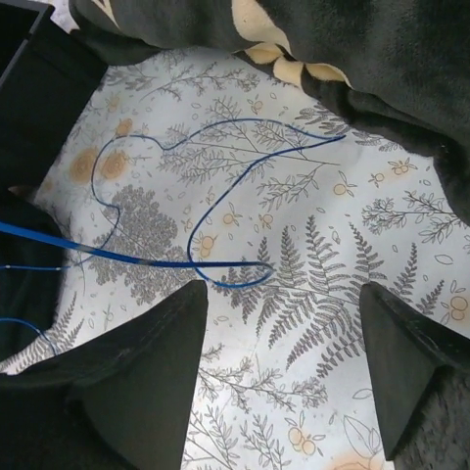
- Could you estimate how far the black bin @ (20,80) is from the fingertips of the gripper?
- My estimate: 36.2 cm.
